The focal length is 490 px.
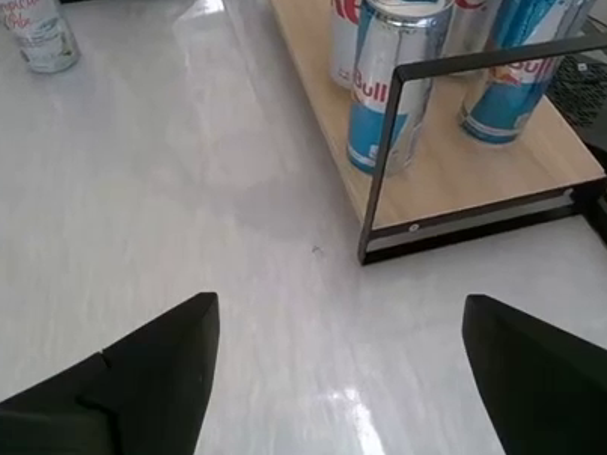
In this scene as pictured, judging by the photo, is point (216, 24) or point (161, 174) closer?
point (161, 174)

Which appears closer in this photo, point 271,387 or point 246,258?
point 271,387

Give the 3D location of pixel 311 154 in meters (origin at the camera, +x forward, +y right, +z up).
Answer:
(0.444, 0.007, 0.066)

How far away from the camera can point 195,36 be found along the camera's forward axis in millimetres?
541

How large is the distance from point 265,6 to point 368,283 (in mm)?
379

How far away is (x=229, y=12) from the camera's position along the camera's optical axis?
56.8 cm

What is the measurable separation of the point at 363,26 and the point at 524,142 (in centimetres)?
18.3

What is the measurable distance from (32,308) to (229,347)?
0.495ft

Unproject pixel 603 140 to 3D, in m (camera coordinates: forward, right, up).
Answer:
(0.845, 0.520, 0.150)

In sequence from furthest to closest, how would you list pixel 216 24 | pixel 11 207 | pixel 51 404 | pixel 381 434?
1. pixel 216 24
2. pixel 11 207
3. pixel 381 434
4. pixel 51 404

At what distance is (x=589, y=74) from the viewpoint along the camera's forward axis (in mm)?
921

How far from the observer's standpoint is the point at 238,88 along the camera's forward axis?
0.495 m

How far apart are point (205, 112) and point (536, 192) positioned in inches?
11.93

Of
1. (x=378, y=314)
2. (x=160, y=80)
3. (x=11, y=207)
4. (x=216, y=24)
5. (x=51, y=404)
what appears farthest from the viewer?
(x=216, y=24)

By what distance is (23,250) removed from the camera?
0.383 meters

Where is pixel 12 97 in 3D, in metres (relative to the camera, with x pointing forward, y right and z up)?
(0.483, -0.291, 0.130)

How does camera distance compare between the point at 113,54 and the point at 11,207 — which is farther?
the point at 113,54

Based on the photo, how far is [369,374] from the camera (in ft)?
1.086

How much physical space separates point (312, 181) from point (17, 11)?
312 mm

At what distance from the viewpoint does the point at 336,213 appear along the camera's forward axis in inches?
16.03

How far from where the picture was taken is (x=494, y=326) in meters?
0.092

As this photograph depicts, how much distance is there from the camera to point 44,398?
6.1 centimetres

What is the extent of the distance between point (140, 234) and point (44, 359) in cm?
11.5
